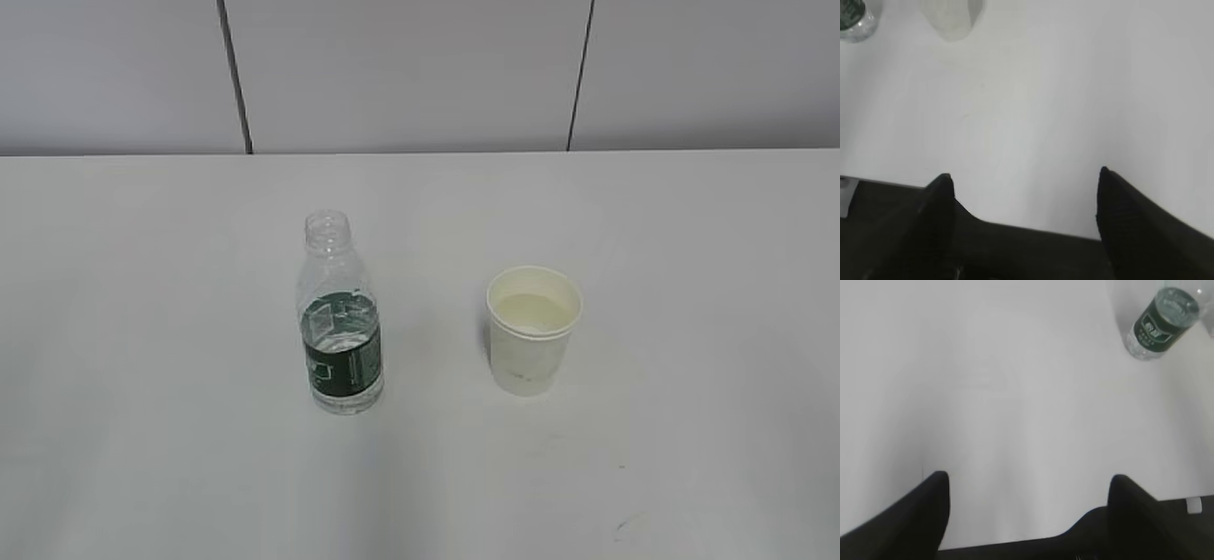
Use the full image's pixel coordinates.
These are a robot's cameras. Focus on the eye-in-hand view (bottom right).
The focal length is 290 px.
In the image from the wrist camera, what shift lines the gripper up on the bottle at (1159, 323) (centimeters)? Round it.
15 cm right; 5 cm up.
How much does the wrist need to advance for the fingertips to be even with the bottle at (1159, 323) (centimeters)? Round it.
25 cm.
